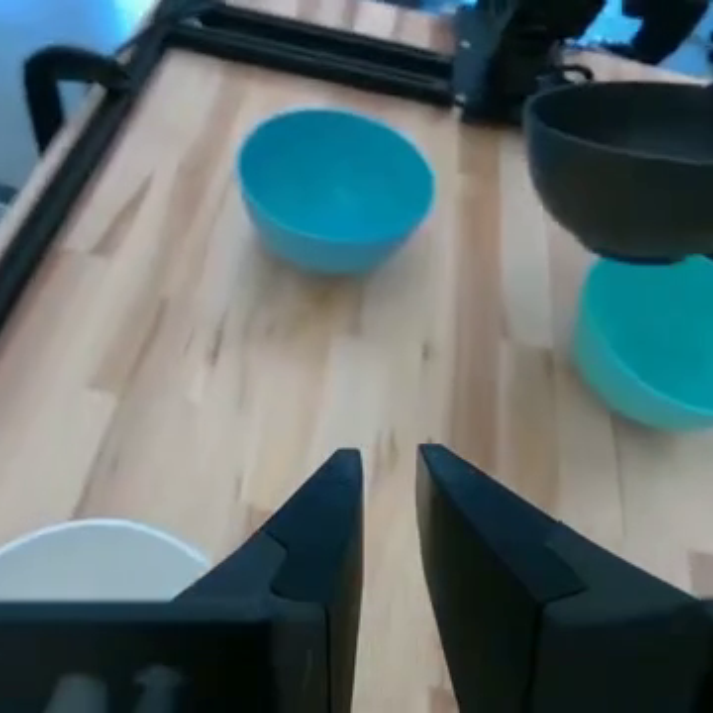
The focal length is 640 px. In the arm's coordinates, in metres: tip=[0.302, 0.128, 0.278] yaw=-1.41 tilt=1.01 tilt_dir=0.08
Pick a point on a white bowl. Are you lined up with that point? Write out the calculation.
White bowl: pixel (86, 561)
Going straight down, the gripper lands: below the picture
Error right in the picture ~ -0.102 m
Error up in the picture ~ 0.064 m
Picture right, in the arm's axes = (cos(yaw), sin(yaw)) = (cos(-1.41), sin(-1.41)) = (0.160, -0.987)
Picture up, in the arm's axes = (-sin(yaw), cos(yaw)) = (0.987, 0.160)
Move = error right * picture right + error up * picture up = -0.102 * (0.160, -0.987) + 0.064 * (0.987, 0.160) = (0.047, 0.111) m
Goal = tip + move = (0.302, 0.128) + (0.047, 0.111) = (0.349, 0.239) m
Length of the move = sqrt(0.047**2 + 0.111**2) = 0.121 m
Lined up (within 0.02 m)? 0.121 >= 0.02, so no
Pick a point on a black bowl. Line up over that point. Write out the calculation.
Black bowl: pixel (666, 167)
Going straight down, the gripper lands: below the picture
Error right in the picture ~ 0.154 m
Error up in the picture ~ 0.198 m
Picture right, in the arm's axes = (cos(yaw), sin(yaw)) = (cos(-1.41), sin(-1.41)) = (0.160, -0.987)
Picture up, in the arm's axes = (-sin(yaw), cos(yaw)) = (0.987, 0.160)
Move = error right * picture right + error up * picture up = 0.154 * (0.160, -0.987) + 0.198 * (0.987, 0.160) = (0.220, -0.120) m
Goal = tip + move = (0.302, 0.128) + (0.220, -0.120) = (0.522, 0.008) m
Length of the move = sqrt(0.220**2 + (-0.120)**2) = 0.251 m
Lined up before moving (within 0.02 m)? 0.251 >= 0.02, so no
